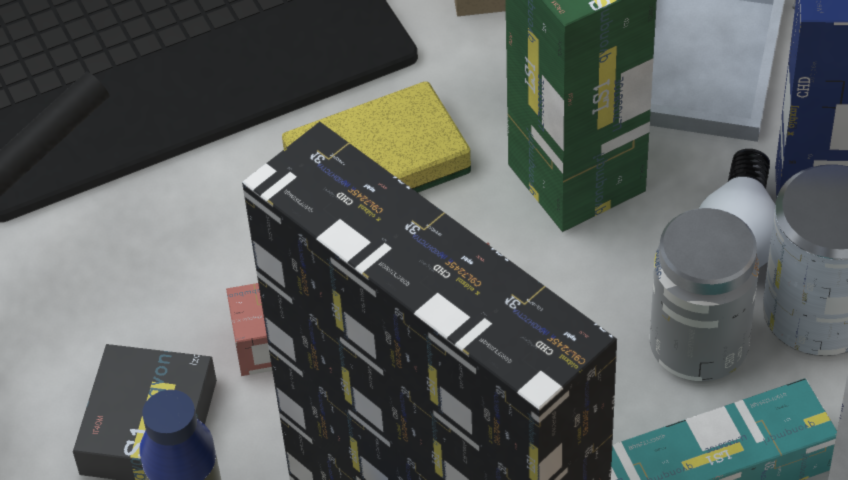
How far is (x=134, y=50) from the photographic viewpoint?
1649mm

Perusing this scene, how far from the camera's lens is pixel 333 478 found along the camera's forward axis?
1361 millimetres

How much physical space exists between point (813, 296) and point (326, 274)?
1.241 ft

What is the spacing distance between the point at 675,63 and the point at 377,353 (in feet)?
1.682

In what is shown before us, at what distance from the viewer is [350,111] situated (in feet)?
5.210

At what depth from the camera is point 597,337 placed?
1.122 m

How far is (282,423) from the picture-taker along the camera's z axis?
1.367 meters

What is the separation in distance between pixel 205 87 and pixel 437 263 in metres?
0.512

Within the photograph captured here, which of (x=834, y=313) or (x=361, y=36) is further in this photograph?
(x=361, y=36)

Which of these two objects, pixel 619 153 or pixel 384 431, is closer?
pixel 384 431

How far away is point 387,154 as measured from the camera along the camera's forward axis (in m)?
1.563

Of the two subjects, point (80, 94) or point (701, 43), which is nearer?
point (80, 94)

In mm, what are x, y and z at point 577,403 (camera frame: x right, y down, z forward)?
(75, 80, 1129)

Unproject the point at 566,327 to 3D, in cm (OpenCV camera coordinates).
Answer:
(6.9, 4.3, 112.6)

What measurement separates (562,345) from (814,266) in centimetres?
33.4

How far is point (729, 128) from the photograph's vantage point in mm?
1586

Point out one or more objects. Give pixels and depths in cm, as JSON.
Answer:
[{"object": "bottle", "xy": [176, 440], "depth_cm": 132.2}]

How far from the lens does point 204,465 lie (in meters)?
1.345
